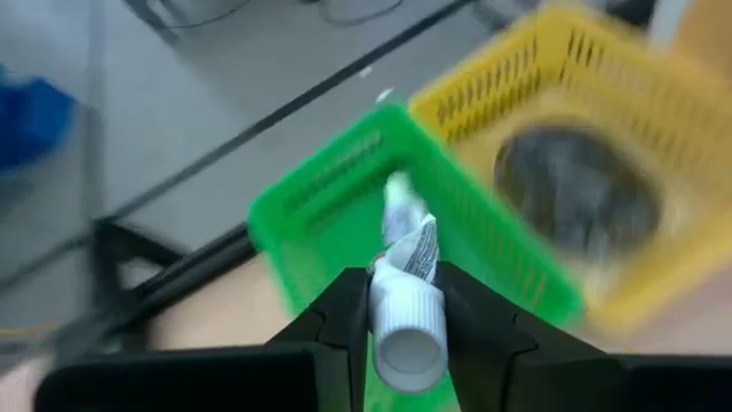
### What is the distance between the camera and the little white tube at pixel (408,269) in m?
about 0.098 m

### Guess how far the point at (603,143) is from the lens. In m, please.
about 0.223 m

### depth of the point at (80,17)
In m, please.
about 2.194 m

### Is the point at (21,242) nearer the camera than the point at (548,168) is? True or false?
false

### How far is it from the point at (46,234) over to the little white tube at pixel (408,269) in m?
about 2.033 m

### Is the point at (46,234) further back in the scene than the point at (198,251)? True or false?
true

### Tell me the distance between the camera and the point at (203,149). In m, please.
about 1.500 m

